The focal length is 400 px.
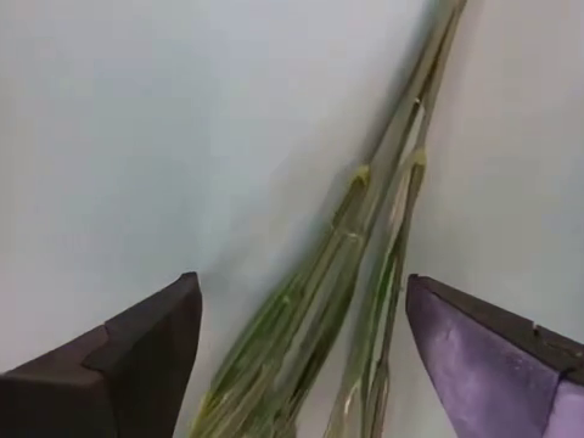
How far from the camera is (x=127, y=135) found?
96mm

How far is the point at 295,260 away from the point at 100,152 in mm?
57

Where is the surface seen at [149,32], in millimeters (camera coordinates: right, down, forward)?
(-34, -44, 92)

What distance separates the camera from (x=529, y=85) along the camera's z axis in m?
0.11

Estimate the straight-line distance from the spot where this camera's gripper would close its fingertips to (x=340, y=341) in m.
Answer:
0.02

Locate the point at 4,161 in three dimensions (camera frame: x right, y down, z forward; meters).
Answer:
(-0.070, -0.014, 0.092)

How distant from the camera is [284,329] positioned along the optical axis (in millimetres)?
109

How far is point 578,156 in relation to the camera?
0.12m

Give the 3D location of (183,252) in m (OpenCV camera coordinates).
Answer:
(-0.029, 0.009, 0.104)

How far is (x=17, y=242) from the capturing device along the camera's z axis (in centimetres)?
9.6

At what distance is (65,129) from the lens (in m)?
0.09

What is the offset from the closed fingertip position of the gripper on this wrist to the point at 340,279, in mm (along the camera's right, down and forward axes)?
(9, -3, 0)

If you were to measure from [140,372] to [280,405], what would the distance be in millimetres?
59

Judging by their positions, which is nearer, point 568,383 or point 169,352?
point 568,383

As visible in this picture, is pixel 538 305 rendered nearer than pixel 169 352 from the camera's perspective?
No

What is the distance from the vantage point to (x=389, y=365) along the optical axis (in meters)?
0.12

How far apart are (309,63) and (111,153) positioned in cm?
5.5

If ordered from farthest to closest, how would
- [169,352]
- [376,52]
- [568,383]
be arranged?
[376,52] > [169,352] > [568,383]

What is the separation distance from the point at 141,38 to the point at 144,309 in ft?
0.21

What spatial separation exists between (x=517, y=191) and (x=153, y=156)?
0.337ft

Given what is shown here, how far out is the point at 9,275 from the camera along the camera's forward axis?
97mm

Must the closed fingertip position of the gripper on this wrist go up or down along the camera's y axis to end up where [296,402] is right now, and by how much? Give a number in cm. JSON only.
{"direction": "down", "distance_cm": 3.3}

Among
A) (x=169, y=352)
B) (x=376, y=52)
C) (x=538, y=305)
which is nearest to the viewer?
(x=169, y=352)

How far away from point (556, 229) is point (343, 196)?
68 mm

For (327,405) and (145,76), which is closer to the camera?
(145,76)

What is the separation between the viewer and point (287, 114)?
101 mm

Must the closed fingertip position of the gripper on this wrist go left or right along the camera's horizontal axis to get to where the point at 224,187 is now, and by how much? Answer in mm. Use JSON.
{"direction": "left", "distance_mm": 22}
